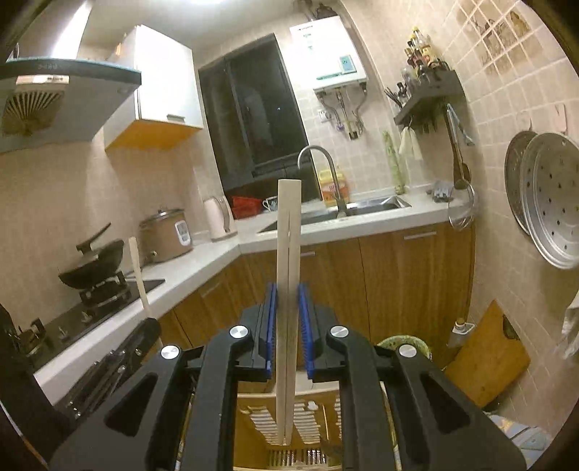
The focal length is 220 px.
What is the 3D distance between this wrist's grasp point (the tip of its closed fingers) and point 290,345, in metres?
0.029

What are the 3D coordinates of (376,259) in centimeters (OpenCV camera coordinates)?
(34.3, 9.5, 82.4)

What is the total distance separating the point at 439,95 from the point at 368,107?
692 mm

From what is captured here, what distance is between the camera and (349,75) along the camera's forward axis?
993mm

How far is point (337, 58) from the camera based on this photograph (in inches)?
38.28

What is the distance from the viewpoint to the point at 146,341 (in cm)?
12.6

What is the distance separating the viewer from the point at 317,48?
3.211ft

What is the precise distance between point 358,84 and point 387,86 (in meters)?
0.194

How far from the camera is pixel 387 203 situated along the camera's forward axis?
1.047 meters

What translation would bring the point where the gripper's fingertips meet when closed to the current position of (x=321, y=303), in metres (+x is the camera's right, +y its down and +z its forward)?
(0.144, 0.261, 0.816)

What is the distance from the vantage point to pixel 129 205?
3.276 ft

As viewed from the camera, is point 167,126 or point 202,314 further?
point 167,126

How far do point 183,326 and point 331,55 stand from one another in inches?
59.24

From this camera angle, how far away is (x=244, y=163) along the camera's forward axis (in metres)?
1.532

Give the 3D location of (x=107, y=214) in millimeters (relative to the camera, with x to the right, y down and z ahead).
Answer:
(-924, -107, 858)

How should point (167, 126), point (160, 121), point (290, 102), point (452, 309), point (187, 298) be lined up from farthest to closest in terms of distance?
point (290, 102), point (167, 126), point (160, 121), point (452, 309), point (187, 298)

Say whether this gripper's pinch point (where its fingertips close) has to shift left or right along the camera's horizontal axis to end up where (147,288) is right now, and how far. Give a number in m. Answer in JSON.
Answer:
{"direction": "left", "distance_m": 0.460}

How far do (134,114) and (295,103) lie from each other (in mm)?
983

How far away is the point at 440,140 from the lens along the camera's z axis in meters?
0.803

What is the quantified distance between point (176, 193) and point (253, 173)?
55.8 cm

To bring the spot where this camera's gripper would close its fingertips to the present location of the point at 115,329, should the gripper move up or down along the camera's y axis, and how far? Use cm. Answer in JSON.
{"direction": "down", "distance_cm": 18.4}

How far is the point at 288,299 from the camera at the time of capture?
11.6 centimetres

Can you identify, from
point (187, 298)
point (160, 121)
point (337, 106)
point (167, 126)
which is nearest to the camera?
point (187, 298)

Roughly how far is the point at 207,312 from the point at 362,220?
671mm

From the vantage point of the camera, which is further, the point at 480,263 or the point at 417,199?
the point at 417,199

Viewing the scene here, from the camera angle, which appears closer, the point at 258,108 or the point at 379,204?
the point at 379,204

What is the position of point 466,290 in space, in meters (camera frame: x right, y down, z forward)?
(0.795, 0.245, 0.738)
